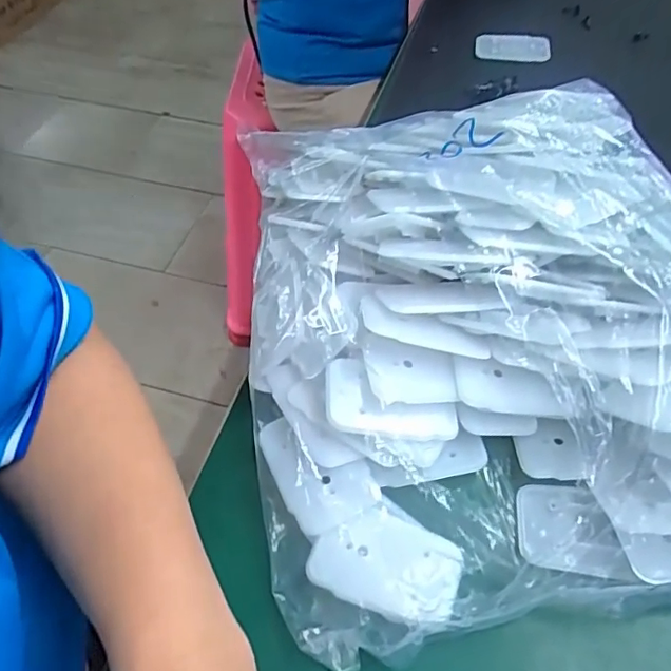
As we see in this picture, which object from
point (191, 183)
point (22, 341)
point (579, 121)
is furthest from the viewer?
point (191, 183)

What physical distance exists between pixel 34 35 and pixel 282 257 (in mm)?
2206

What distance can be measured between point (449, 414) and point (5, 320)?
0.206 m

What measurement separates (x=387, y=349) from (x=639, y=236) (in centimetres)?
14.0

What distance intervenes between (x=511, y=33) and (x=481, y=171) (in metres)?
0.331

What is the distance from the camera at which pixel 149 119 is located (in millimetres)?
1801

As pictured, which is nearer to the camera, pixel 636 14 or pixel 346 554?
pixel 346 554

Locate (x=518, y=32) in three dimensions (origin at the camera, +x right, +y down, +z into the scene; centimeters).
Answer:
(17.9, -29.7, 57.8)

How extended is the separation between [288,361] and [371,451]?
2.76 inches

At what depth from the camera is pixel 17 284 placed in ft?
0.781

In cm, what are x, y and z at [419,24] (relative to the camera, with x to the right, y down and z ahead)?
(9.0, -33.4, 63.4)

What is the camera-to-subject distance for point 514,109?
36.6 cm

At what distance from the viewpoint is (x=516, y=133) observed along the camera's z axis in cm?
34.3

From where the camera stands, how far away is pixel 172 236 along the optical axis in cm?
152.1

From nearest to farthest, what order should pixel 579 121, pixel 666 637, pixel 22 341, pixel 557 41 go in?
pixel 22 341
pixel 666 637
pixel 579 121
pixel 557 41

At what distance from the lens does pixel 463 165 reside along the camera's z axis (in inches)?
13.39

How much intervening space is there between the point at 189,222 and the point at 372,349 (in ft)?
4.289

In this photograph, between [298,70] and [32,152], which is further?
[32,152]

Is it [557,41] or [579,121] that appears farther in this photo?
[557,41]

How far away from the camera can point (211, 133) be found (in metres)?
1.716

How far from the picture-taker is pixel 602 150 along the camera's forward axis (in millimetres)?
350

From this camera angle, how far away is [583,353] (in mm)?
303

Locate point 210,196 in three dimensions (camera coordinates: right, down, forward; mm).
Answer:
(-332, -369, 1569)
